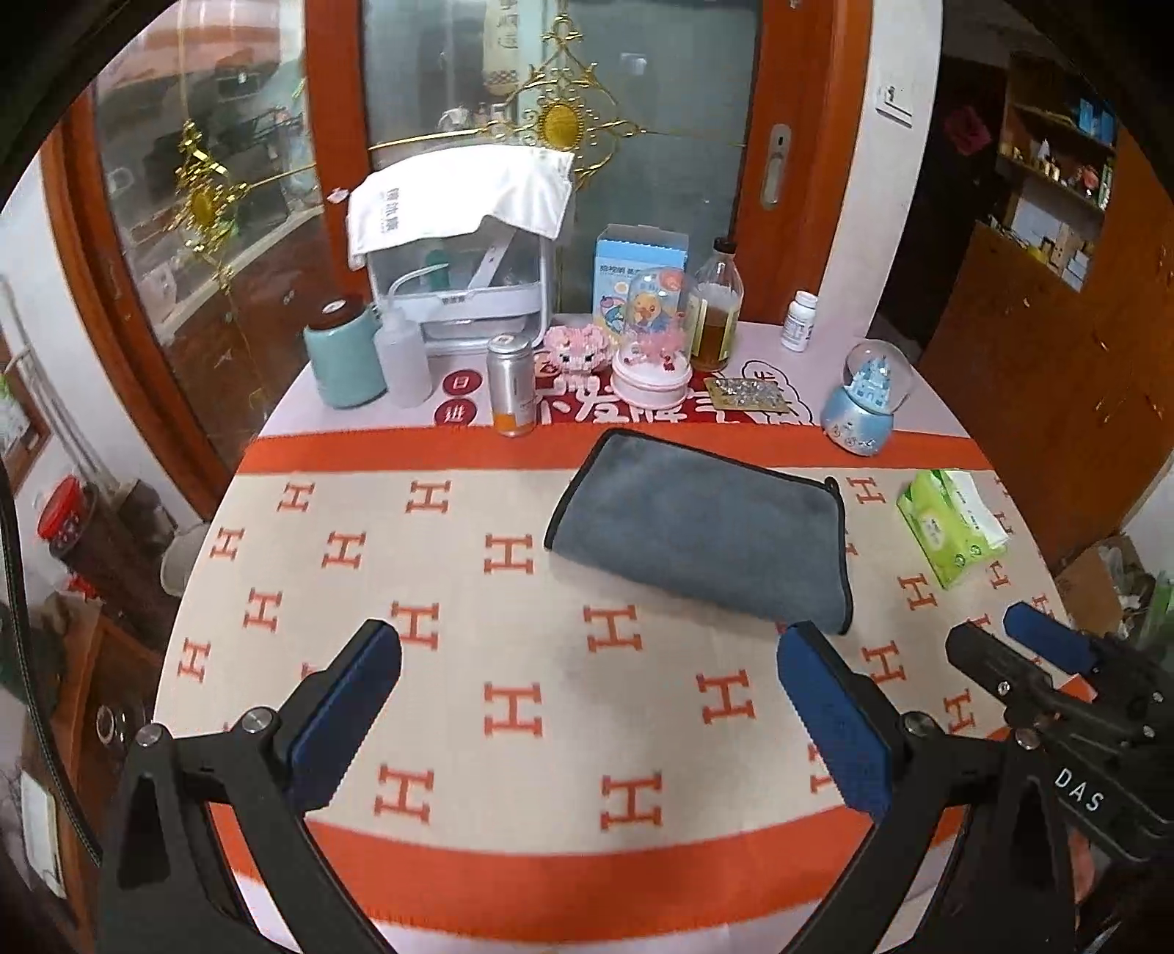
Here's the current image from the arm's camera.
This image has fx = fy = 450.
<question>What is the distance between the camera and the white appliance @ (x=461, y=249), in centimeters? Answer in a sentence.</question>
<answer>Measured from the camera, the white appliance @ (x=461, y=249) is 52.3 centimeters away.</answer>
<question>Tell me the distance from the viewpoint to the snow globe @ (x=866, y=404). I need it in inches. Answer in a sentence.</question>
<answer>The z-distance from the camera to the snow globe @ (x=866, y=404) is 19.3 inches.</answer>
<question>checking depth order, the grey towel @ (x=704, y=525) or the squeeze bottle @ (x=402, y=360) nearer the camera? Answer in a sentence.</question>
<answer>Checking the grey towel @ (x=704, y=525) against the squeeze bottle @ (x=402, y=360), the one with less depth is the grey towel.</answer>
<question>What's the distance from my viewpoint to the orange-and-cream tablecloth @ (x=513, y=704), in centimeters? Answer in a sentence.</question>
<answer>The orange-and-cream tablecloth @ (x=513, y=704) has a depth from the camera of 33.3 centimeters.</answer>
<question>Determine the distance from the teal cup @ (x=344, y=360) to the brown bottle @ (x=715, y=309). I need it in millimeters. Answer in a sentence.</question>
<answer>Taking depth into account, the teal cup @ (x=344, y=360) and the brown bottle @ (x=715, y=309) are 497 millimeters apart.</answer>
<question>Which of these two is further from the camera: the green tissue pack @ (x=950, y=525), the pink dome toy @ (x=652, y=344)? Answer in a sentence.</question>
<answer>Of the green tissue pack @ (x=950, y=525) and the pink dome toy @ (x=652, y=344), the more remote from the camera is the pink dome toy.</answer>
